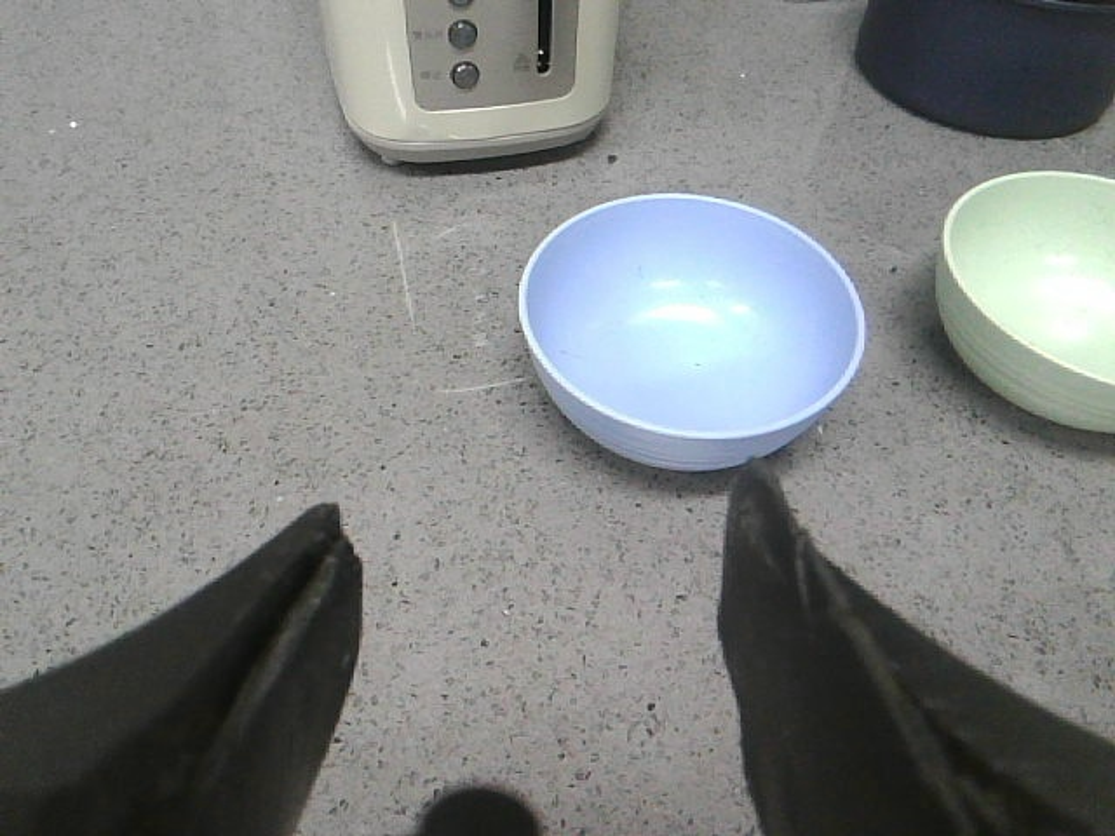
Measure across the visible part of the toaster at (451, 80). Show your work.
True size ≈ 14.3 cm
Opposite edges: (335, 80), (610, 80)
Size in pixels = 610 − 335 = 275 px
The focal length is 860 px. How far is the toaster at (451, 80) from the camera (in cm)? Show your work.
Depth = focal length × true size ÷ size in pixels = 860 × 14.3 ÷ 275 = 44.7 cm
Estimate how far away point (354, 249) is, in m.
0.43
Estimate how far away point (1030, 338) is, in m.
0.40
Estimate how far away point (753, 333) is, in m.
0.38
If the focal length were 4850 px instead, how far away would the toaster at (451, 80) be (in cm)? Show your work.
Depth = focal length × true size ÷ size in pixels = 4850 × 14.3 ÷ 275 = 252.2 cm
